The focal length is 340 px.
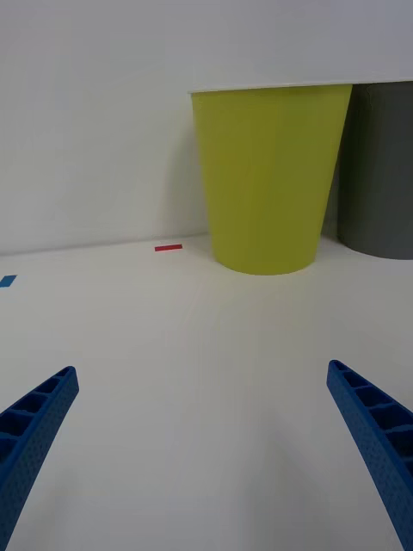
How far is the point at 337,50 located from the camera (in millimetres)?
496

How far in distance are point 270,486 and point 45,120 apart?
540 mm

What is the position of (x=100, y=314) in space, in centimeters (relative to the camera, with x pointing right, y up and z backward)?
(-12.7, -4.5, -40.8)

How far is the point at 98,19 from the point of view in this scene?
44.5 centimetres

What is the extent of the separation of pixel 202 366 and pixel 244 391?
4.9 cm

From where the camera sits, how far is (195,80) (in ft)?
1.62

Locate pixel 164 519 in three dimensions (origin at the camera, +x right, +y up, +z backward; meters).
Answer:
(-0.024, -0.141, -0.195)

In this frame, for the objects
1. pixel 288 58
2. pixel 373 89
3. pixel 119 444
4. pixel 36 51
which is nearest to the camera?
pixel 119 444

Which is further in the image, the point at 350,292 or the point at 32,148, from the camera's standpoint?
the point at 32,148

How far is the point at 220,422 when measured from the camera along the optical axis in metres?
0.26

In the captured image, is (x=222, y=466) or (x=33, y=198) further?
(x=33, y=198)

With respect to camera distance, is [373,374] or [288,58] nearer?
[373,374]

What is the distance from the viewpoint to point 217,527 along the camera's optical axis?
0.624 ft

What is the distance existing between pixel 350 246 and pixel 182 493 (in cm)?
44.2

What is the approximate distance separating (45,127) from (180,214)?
9.61 inches

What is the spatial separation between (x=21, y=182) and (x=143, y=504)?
0.51 m

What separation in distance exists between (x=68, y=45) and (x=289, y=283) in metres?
0.44

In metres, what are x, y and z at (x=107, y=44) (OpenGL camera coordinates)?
(-0.134, 0.319, -0.459)

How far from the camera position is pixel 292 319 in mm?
375

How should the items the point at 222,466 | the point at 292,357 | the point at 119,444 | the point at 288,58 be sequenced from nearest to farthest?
the point at 222,466 → the point at 119,444 → the point at 292,357 → the point at 288,58

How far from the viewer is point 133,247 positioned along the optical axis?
0.58 m

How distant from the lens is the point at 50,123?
1.637 feet

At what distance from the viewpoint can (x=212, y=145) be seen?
40.5cm
